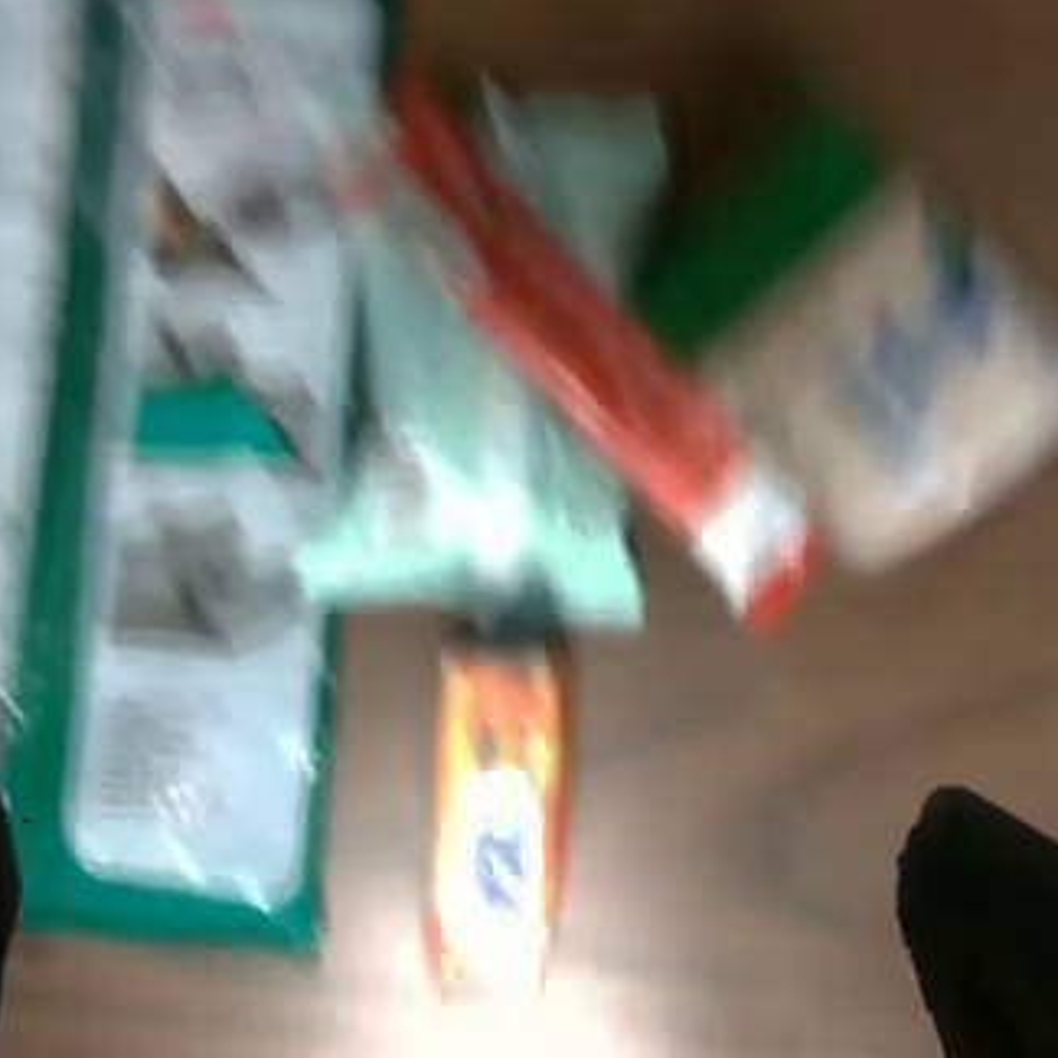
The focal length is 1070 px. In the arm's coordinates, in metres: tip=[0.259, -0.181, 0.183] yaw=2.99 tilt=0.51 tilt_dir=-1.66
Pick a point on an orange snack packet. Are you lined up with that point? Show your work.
Orange snack packet: pixel (501, 667)
Spot straight below the gripper: (465, 654)
Error right in the picture ≈ 0.009 m
Error up in the picture ≈ -0.003 m
Picture right, in the arm's axes = (cos(yaw), sin(yaw)) = (cos(2.99), sin(2.99)) = (-0.989, 0.151)
Picture up, in the arm's axes = (-sin(yaw), cos(yaw)) = (-0.151, -0.989)
Move = error right · picture right + error up · picture up = 0.009 · (-0.989, 0.151) + (-0.003) · (-0.151, -0.989) = (-0.008, 0.004) m
Target = tip + move = (0.259, -0.181) + (-0.008, 0.004) = (0.251, -0.177) m
Length of the move = √((-0.008)² + 0.004²) = 0.009 m
Lined up (within 0.02 m)? 0.009 < 0.02, so yes
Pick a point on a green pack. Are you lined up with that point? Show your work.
Green pack: pixel (89, 654)
Spot straight below the gripper: (465, 654)
Error right in the picture ≈ -0.098 m
Error up in the picture ≈ -0.006 m
Picture right, in the arm's axes = (cos(yaw), sin(yaw)) = (cos(2.99), sin(2.99)) = (-0.989, 0.151)
Picture up, in the arm's axes = (-sin(yaw), cos(yaw)) = (-0.151, -0.989)
Move = error right · picture right + error up · picture up = -0.098 · (-0.989, 0.151) + (-0.006) · (-0.151, -0.989) = (0.098, -0.009) m
Target = tip + move = (0.259, -0.181) + (0.098, -0.009) = (0.357, -0.190) m
Length of the move = √(0.098² + (-0.009)²) = 0.098 m
Lined up (within 0.02 m)? 0.098 ≥ 0.02, so no
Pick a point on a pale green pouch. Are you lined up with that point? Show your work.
Pale green pouch: pixel (481, 507)
Spot straight below the gripper: (465, 654)
Error right in the picture ≈ 0.004 m
Error up in the picture ≈ 0.033 m
Picture right, in the arm's axes = (cos(yaw), sin(yaw)) = (cos(2.99), sin(2.99)) = (-0.989, 0.151)
Picture up, in the arm's axes = (-sin(yaw), cos(yaw)) = (-0.151, -0.989)
Move = error right · picture right + error up · picture up = 0.004 · (-0.989, 0.151) + 0.033 · (-0.151, -0.989) = (-0.009, -0.032) m
Target = tip + move = (0.259, -0.181) + (-0.009, -0.032) = (0.250, -0.213) m
Length of the move = √((-0.009)² + (-0.032)²) = 0.033 m
Lined up (within 0.02 m)? 0.033 ≥ 0.02, so no
